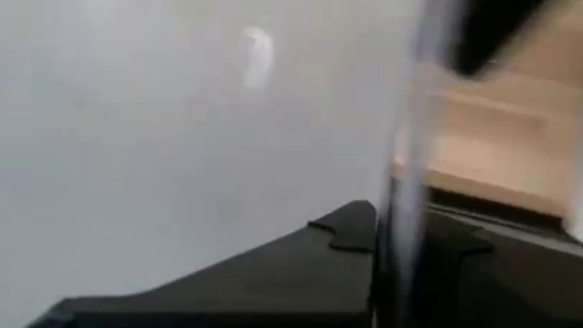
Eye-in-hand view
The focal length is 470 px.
Q1. How much farther than the spot at (547, 42) is the spot at (518, 118) from the camera, in inches?
A1. The depth offset of the spot at (518, 118) relative to the spot at (547, 42) is 2.8 inches.

Q2. I'm trying to figure out if the spot at (575, 6) or the spot at (557, 138) is closer to the camera. Which?
A2. Between the spot at (557, 138) and the spot at (575, 6), the nearer to the camera turns out to be the spot at (575, 6).

Q3. At what distance from the camera does the spot at (493, 212) appear, in inches?
A3. The camera is separated from the spot at (493, 212) by 18.4 inches.

Q4. Depth reading at the spot at (576, 95), in inches?
A4. The spot at (576, 95) sits 13.0 inches from the camera.

Q5. camera to the spot at (557, 22) distance pls
Answer in inches.
A5. The z-distance from the camera to the spot at (557, 22) is 11.2 inches.

Q6. Measure the spot at (518, 118) to the spot at (557, 138), straight line. Answer in inches.
A6. The spot at (557, 138) lies at a distance from the spot at (518, 118) of about 1.6 inches.

